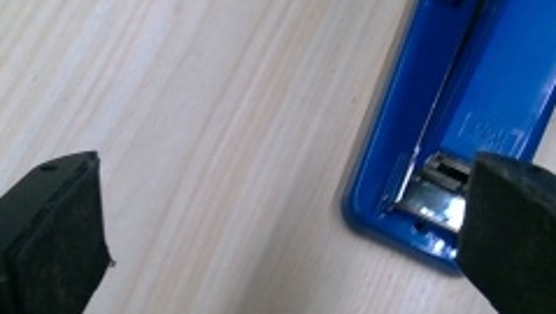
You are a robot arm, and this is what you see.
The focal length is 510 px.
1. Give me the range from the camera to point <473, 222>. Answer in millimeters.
Roughly 102 mm from the viewpoint.
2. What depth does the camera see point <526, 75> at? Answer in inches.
Depth: 6 in.
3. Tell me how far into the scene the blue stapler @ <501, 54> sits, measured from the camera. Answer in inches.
About 6 in from the camera.
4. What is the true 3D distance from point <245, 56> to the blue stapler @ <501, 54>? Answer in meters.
Around 0.08 m.
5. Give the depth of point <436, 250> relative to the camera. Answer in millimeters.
Around 158 mm.
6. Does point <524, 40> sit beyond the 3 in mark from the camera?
yes
